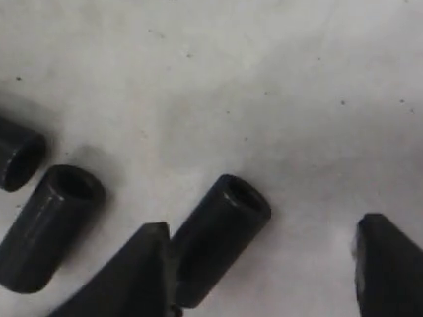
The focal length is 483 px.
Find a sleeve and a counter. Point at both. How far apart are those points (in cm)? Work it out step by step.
Sleeve: at (221, 233), depth ≈ 12.9 cm
Counter: at (334, 22), depth ≈ 12.9 cm
Difference across the image ≈ 6.4 cm
Depth difference = 12.9 - 12.9 = 0.0 cm
Distance = √(difference across the image² + depth difference²) = √(6.4² + 0.0²) = 6.4 cm
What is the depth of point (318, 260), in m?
0.14
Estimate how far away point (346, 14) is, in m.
0.13
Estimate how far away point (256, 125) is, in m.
0.14
